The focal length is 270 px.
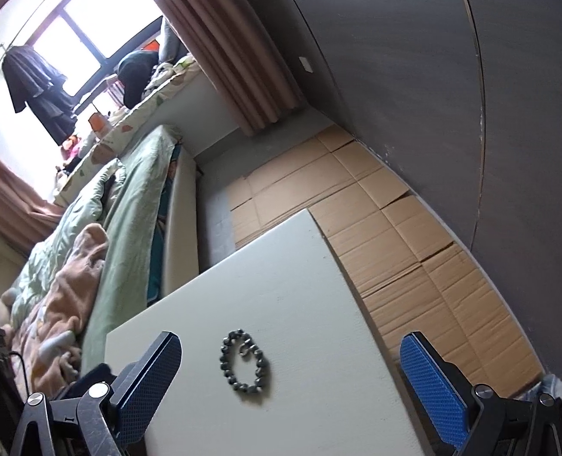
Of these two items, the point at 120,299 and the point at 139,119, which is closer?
the point at 120,299

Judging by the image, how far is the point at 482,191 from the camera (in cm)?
44.2

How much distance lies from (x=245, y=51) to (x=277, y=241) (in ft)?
4.73

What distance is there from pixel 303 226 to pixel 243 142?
61.15 inches

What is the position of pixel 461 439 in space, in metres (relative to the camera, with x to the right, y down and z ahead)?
(0.053, 0.060, 0.044)

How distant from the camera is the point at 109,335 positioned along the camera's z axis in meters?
0.40

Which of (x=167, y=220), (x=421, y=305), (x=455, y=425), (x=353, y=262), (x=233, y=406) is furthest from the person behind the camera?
(x=167, y=220)

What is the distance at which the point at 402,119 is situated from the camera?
2.094 feet

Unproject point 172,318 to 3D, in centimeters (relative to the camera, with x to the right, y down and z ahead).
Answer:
(-15.8, 12.8, 34.4)

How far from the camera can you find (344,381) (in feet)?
0.62

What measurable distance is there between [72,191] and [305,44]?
186.8cm

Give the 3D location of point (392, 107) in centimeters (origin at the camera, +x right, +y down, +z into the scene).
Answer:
(31.0, -35.4, 65.3)

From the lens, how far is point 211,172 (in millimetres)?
1678

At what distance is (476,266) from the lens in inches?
22.60

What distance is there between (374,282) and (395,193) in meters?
0.35

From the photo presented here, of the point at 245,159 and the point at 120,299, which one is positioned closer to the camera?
the point at 120,299

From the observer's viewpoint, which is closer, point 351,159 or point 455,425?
point 455,425

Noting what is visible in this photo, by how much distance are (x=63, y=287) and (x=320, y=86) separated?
1312mm

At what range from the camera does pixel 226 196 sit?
4.564 feet

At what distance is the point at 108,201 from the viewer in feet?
2.87

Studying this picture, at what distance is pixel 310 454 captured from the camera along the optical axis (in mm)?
159

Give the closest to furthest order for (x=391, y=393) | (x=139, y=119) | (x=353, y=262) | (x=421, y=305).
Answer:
(x=391, y=393)
(x=421, y=305)
(x=353, y=262)
(x=139, y=119)

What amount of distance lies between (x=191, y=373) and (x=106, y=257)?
0.52 m
